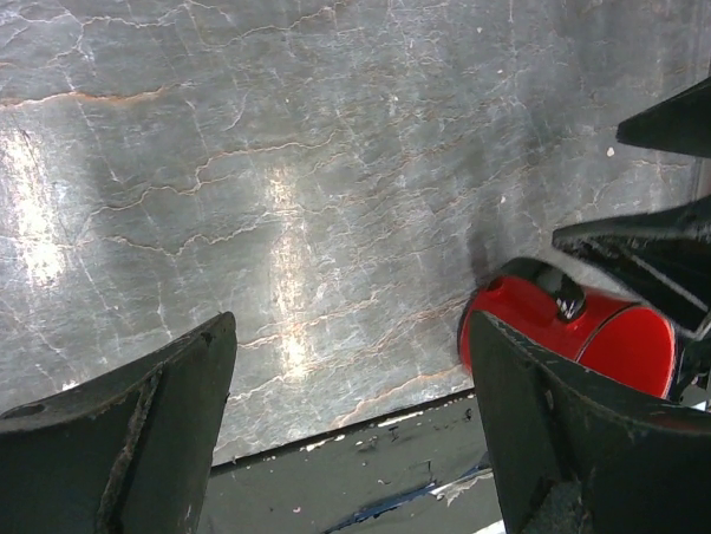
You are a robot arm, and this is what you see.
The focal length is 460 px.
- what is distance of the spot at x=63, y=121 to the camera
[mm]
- Roughly 178 millimeters from the viewpoint.
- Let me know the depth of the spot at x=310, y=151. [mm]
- 224 millimeters, roughly.
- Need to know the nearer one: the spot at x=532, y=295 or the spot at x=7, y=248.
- The spot at x=7, y=248 is closer.
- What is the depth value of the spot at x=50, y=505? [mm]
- Roughly 62 millimeters from the viewpoint.
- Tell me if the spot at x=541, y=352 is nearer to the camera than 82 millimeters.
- No
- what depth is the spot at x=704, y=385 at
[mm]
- Estimated at 426 millimeters.
